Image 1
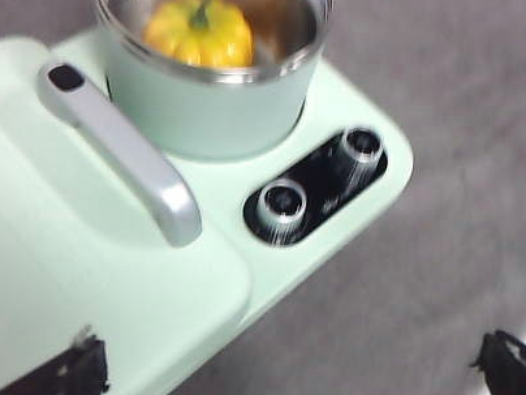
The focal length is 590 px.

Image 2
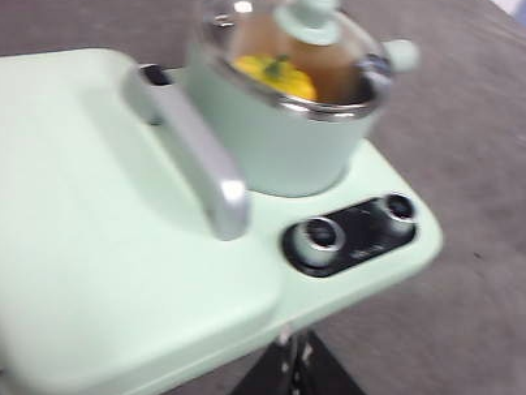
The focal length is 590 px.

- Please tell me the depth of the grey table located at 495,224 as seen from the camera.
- About 24.0 inches
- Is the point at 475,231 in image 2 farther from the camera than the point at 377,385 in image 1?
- Yes
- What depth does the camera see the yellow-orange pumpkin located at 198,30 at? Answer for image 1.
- About 16.5 inches
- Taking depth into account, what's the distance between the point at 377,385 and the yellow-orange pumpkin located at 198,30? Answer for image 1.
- About 11.1 inches
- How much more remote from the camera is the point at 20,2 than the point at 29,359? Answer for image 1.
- About 9.8 inches
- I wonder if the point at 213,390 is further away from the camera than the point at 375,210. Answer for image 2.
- No
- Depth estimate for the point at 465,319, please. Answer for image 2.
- About 19.9 inches
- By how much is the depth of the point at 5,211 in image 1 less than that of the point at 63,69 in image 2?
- 3.2 inches
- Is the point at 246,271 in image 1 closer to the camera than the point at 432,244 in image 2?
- Yes
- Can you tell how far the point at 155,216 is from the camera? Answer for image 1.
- About 14.1 inches
